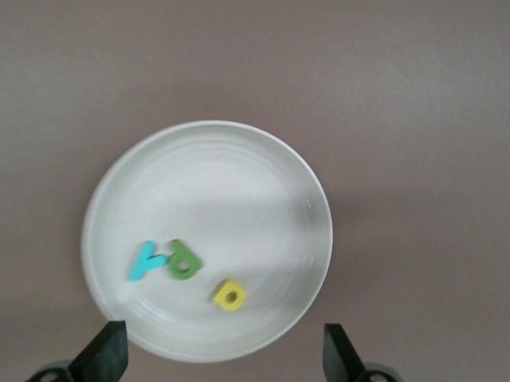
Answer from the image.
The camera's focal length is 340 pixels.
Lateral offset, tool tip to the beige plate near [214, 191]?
18 millimeters left

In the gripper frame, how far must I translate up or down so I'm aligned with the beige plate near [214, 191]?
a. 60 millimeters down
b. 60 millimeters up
b.

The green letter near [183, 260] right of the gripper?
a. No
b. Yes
a.

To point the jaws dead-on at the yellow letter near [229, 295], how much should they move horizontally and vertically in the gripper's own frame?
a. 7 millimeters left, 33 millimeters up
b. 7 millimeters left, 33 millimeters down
b.

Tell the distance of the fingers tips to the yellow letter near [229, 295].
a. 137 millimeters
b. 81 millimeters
a.

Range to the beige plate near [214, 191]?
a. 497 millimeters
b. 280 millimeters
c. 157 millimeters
b.

